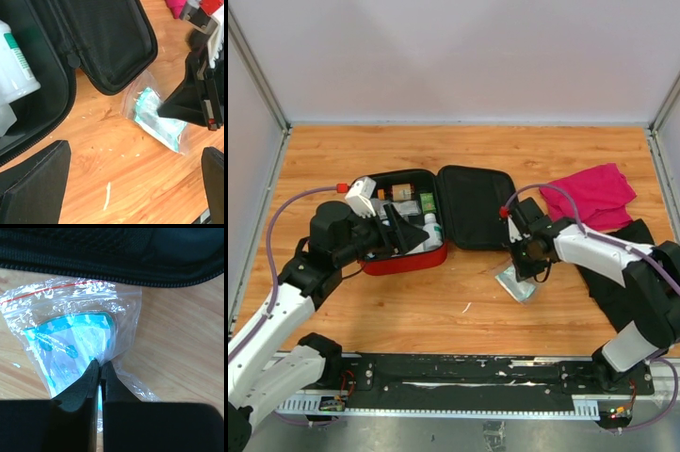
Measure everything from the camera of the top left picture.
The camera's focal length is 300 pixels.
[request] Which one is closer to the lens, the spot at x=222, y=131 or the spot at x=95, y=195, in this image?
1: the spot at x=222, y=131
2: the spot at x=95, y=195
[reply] 2
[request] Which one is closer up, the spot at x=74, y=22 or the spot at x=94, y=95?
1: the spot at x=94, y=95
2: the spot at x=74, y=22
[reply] 2
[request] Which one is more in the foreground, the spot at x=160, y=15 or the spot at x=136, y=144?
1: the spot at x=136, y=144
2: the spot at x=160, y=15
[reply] 1
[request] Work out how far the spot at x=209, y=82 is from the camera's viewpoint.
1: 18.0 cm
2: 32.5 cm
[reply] 2
